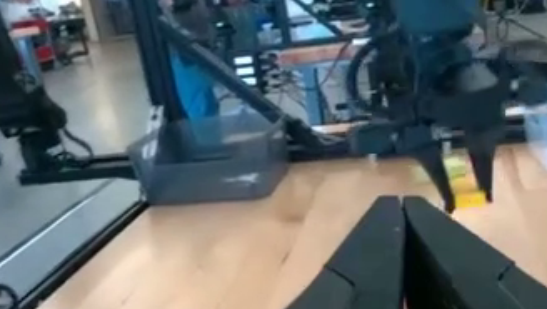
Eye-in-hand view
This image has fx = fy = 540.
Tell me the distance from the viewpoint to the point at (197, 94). around 87.2 cm
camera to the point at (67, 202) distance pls around 330.9 cm
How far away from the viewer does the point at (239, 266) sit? around 55.6 cm
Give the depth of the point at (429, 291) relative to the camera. around 8.0 cm
